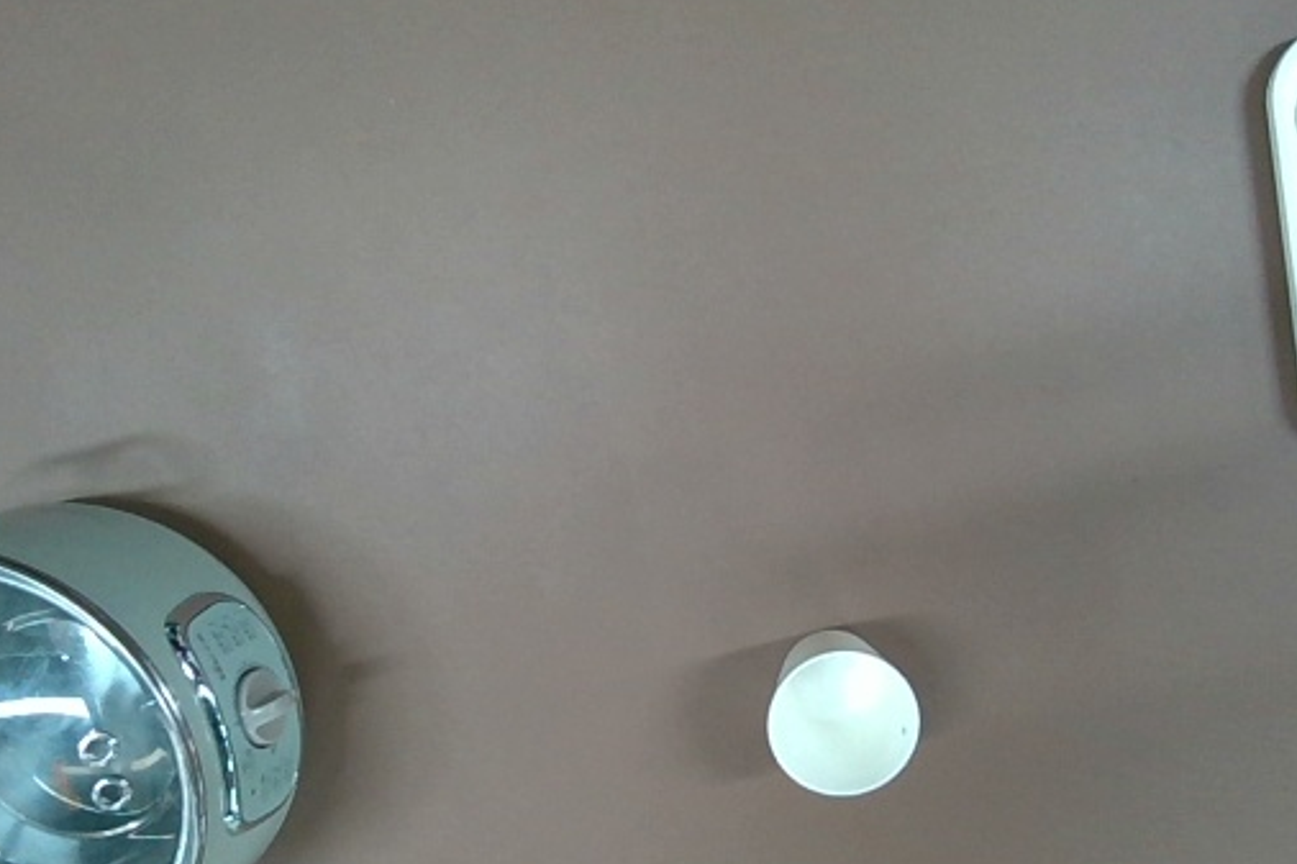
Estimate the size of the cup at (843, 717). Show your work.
Actual size ≈ 7.8 cm
Endpoints: (808, 788), (876, 653)
Apparent size = √((876 − 808)² + (788 − 653)²) = 151 px
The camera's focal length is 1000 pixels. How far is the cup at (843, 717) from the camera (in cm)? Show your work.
Distance = focal length × actual size ÷ apparent size = 1000 × 7.8 ÷ 151 = 51.7 cm
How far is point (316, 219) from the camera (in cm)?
54.5
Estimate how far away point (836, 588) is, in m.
0.577
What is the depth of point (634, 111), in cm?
53.3
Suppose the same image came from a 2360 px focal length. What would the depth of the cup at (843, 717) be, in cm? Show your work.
Distance = focal length × actual size ÷ apparent size = 2360 × 7.8 ÷ 151 = 121.9 cm
